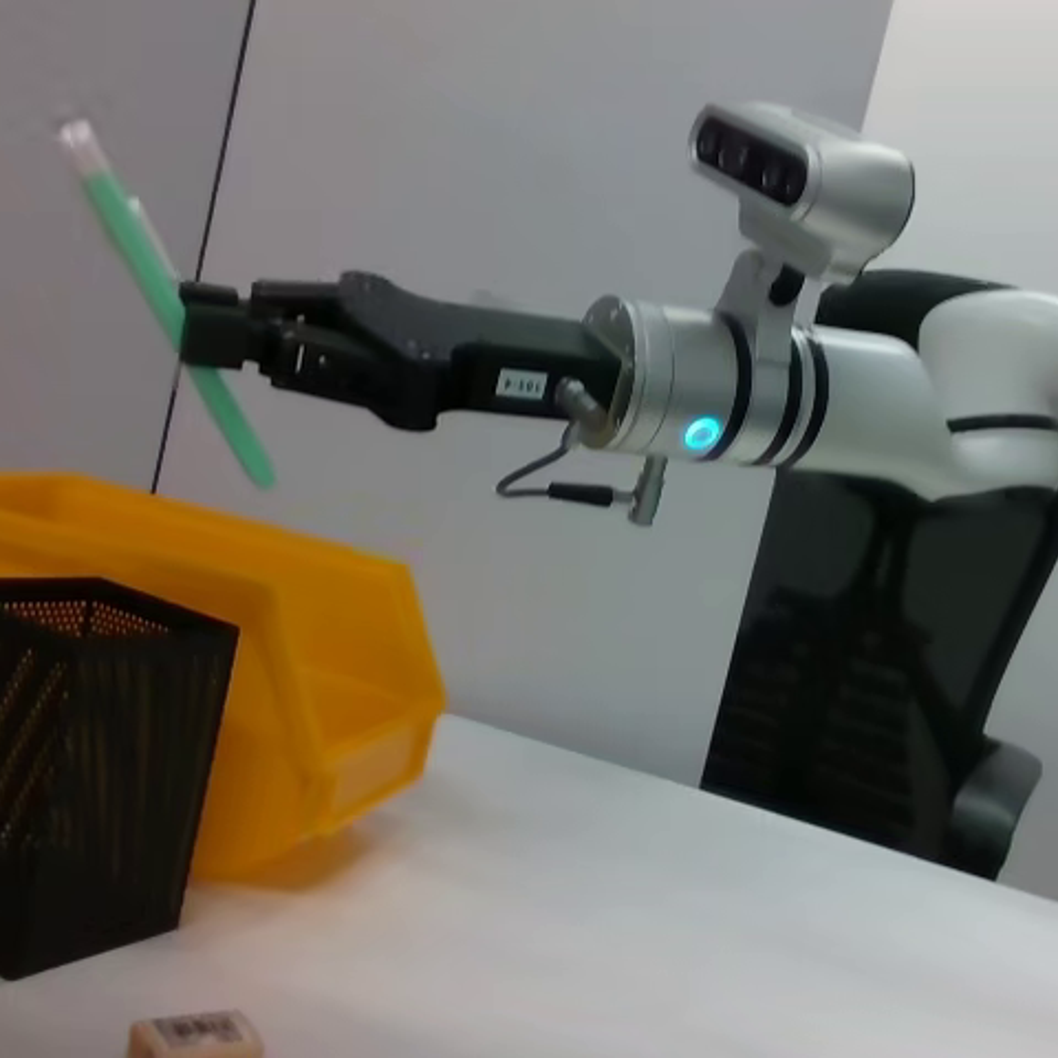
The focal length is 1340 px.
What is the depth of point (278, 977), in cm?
45.3
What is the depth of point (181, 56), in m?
0.805
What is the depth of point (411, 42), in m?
0.857
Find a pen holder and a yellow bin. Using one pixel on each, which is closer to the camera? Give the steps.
Pen holder: pixel (84, 684), depth ≈ 40.5 cm
Yellow bin: pixel (5, 523), depth ≈ 51.5 cm
Comparison: 40.5 < 51.5
Answer: pen holder
